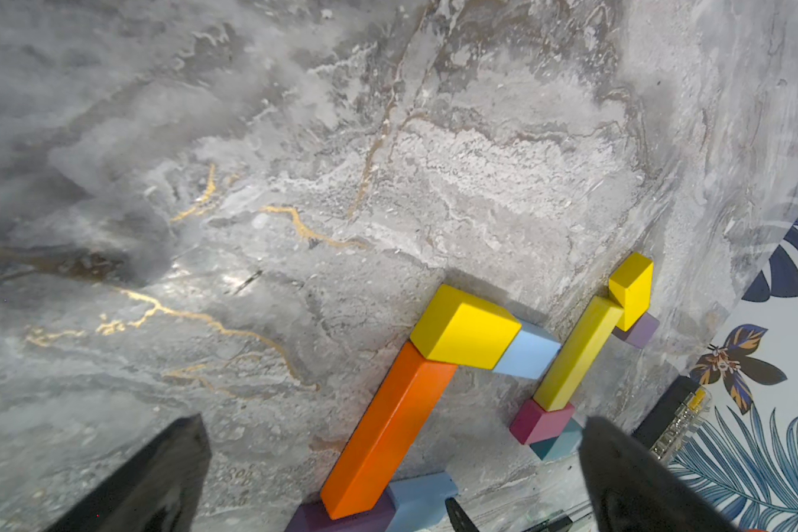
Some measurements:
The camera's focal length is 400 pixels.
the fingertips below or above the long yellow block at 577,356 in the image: below
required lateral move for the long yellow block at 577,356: right
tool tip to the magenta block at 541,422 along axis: 14 centimetres
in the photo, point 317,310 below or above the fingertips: above
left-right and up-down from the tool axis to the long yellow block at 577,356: right by 13 centimetres, then down by 13 centimetres
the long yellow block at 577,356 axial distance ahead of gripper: 15 centimetres
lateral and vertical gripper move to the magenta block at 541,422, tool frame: right by 11 centimetres, then down by 18 centimetres
